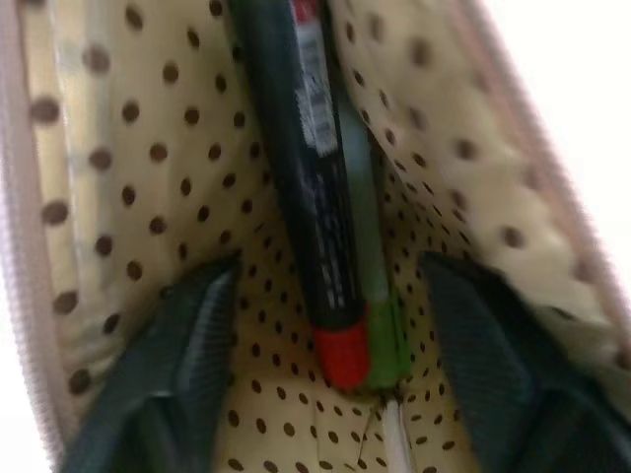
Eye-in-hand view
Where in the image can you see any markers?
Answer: column 320, row 227
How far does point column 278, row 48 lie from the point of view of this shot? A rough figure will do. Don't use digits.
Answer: Eighty millimetres.
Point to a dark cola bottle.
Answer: Not found.
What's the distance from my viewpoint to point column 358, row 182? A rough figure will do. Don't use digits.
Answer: One hundred fourteen millimetres.
